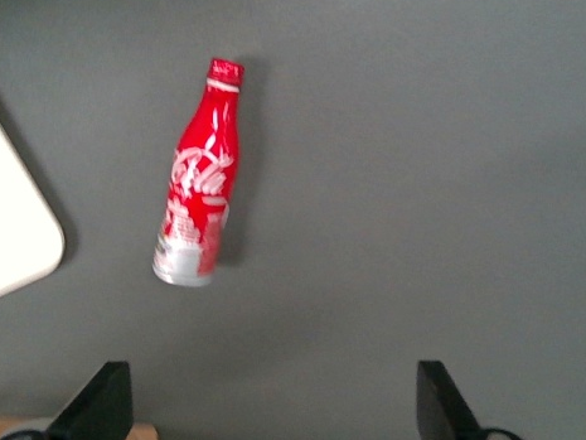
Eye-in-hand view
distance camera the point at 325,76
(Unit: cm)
The camera is 40.3 cm from the point at 325,76.
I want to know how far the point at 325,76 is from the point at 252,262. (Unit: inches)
roughly 7.0 in
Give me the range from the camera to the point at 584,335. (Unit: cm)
46.1 cm, roughly.
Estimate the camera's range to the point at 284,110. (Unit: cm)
41.2 cm.
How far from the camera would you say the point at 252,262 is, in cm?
The camera is 45.1 cm from the point at 252,262.
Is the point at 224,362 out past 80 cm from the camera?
no
